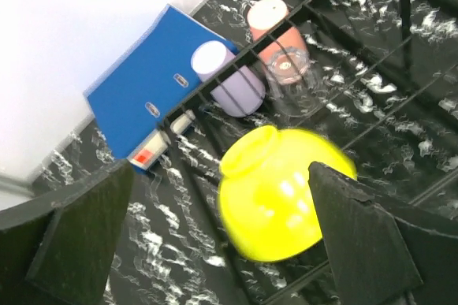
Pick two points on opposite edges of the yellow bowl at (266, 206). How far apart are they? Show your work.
Physical size: about 10.5 cm
Edge pixels: (240, 252), (310, 131)
Size in pixels = sqrt((310 - 240)^2 + (252 - 131)^2) = 140 px
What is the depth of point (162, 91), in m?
0.613
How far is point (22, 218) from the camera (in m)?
0.071
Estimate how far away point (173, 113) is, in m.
0.322
